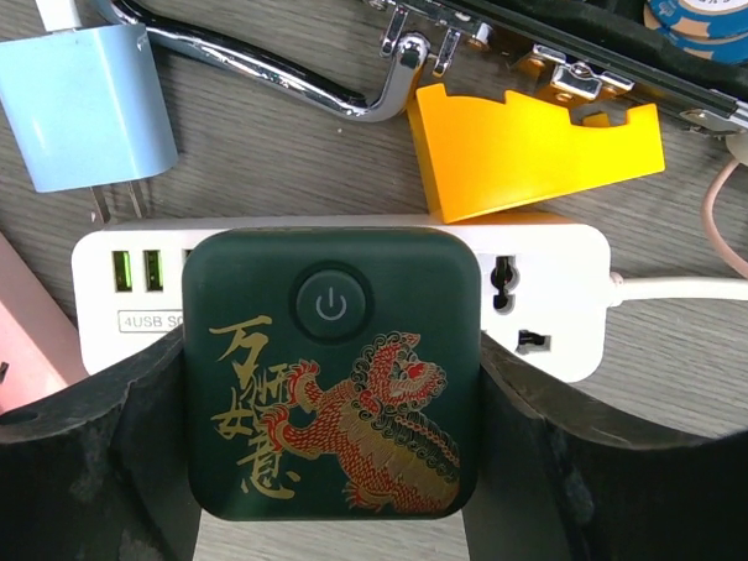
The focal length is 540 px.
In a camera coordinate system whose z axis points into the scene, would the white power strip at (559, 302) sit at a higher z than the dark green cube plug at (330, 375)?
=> yes
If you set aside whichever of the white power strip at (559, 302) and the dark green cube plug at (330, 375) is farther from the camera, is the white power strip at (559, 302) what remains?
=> no
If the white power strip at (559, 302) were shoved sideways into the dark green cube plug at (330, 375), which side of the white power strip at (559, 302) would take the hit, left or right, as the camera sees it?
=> left
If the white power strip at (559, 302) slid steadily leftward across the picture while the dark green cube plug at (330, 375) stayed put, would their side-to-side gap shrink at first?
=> yes
